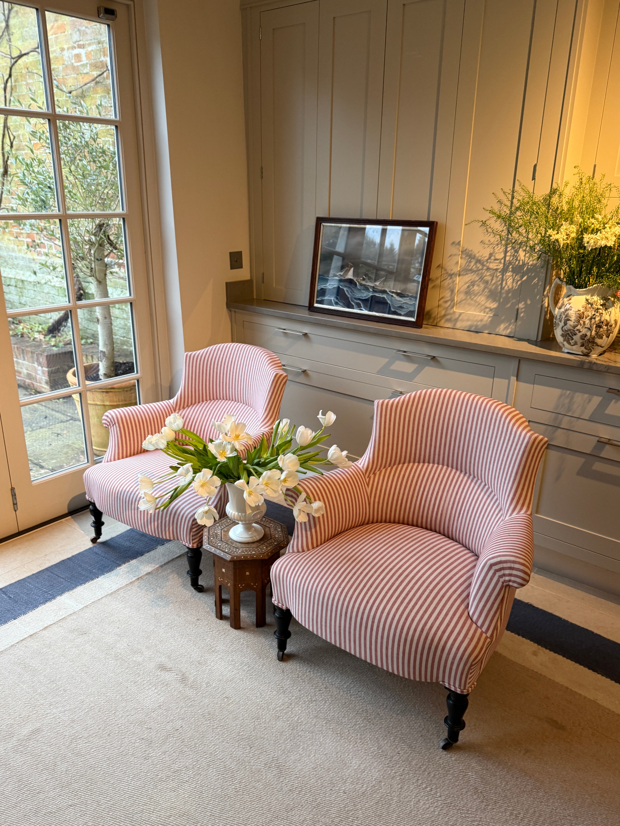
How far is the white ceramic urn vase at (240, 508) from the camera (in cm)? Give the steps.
Endpoints: (235, 484), (235, 541)
True size ≈ 19.8 cm
Apparent size = 541 − 484 = 57 px
Focal length ≈ 600 px
Depth = focal length × true size ÷ apparent size = 600 × 19.8 ÷ 57 = 208.4 cm
